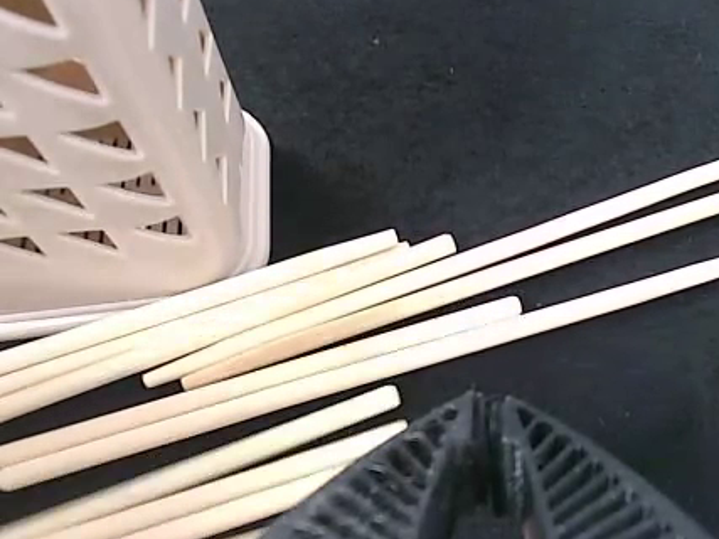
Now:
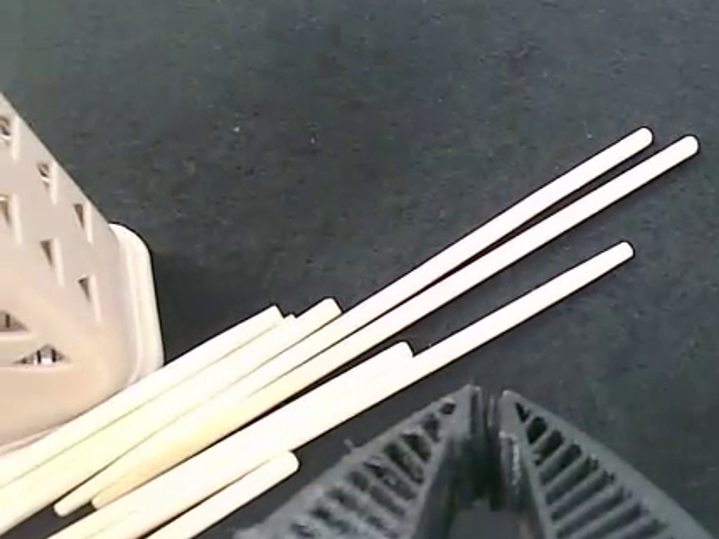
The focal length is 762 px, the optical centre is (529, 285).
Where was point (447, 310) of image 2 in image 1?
[562, 274]
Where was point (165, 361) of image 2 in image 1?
[273, 258]
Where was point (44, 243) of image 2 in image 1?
[195, 113]
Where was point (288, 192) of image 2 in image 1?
[419, 118]
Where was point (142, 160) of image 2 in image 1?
[275, 50]
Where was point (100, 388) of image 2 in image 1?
[210, 271]
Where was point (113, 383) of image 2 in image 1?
[222, 268]
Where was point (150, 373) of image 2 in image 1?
[258, 266]
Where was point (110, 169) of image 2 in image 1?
[241, 51]
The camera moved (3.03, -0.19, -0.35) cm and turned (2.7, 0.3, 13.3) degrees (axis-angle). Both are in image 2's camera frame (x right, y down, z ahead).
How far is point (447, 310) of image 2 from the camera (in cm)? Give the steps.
Match in image 1: (562, 274)
Lens distortion: small
With the camera's turn undone = (562, 274) rotated by (-2.7, -0.3, -13.3) degrees = (559, 303)
Disparity in x = 559 − 447 = 112 px
Pixels from centre = 559 − 529 = 30 px
Depth = (focal length × move right − pixels from centre × move ahead) / disparity = (762 × 3.03 − 30 × (-0.35)) / 112 = (2308.86 − (-10.5)) / 112 = 2319.36 / 112 = 20.7 cm
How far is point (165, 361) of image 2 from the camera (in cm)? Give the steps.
Match in image 1: (273, 258)
Lens distortion: small
With the camera's turn undone = (273, 258) rotated by (-2.7, -0.3, -13.3) degrees = (273, 354)
Disparity in x = 273 − 165 = 108 px
Pixels from centre = 273 − 529 = -256 px
Depth = (focal length × move right − pixels from centre × move ahead) / disparity = (762 × 3.03 − (-256) × (-0.35)) / 108 = (2308.86 − 89.6) / 108 = 2219.26 / 108 = 20.5 cm
